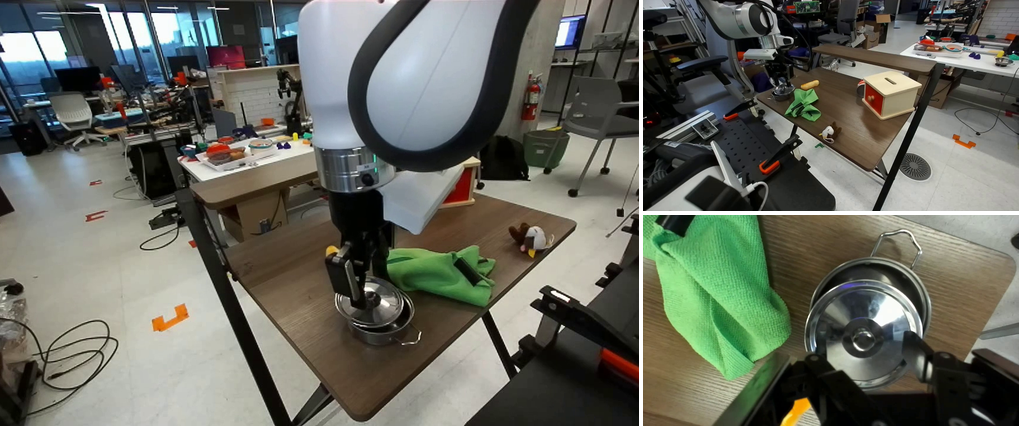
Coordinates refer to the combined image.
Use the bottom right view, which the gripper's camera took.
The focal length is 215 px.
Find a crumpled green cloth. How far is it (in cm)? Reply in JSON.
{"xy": [719, 294], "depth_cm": 16.4}
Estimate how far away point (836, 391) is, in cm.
8.8
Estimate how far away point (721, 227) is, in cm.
17.9
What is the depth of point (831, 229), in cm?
19.2
